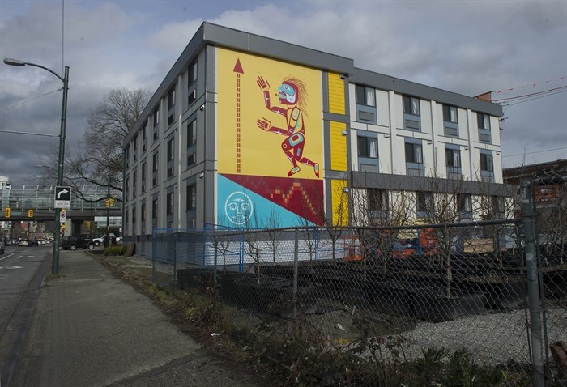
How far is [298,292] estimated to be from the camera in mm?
5086

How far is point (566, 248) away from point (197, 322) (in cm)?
843

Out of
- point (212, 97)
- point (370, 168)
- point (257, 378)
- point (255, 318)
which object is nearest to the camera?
point (257, 378)

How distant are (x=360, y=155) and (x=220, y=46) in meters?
10.6

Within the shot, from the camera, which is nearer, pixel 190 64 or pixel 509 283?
pixel 509 283

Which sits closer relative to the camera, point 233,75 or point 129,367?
point 129,367

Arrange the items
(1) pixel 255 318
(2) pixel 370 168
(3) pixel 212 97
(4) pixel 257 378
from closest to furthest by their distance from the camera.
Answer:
(4) pixel 257 378 < (1) pixel 255 318 < (3) pixel 212 97 < (2) pixel 370 168

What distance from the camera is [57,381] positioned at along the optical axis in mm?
4797

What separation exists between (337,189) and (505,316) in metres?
16.8

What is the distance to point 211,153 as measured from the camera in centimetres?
1998

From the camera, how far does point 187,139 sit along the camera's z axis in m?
23.3

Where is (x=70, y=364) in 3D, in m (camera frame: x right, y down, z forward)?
(-2.65, 2.12, 5.38)

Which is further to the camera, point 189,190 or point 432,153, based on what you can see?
point 432,153

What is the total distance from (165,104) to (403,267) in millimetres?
24828

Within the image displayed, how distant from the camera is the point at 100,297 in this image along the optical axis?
34.9ft

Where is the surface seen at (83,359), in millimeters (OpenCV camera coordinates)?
(-2577, 2129, 5582)

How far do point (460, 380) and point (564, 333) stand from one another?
13.0ft

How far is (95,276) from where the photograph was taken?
1580cm

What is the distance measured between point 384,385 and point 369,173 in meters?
20.7

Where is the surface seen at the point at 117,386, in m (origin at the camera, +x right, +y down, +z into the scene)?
(-1.76, 2.05, 4.60)

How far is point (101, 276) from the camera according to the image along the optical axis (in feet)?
51.7

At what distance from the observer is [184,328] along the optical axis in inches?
276

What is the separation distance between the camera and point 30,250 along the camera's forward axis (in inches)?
1925
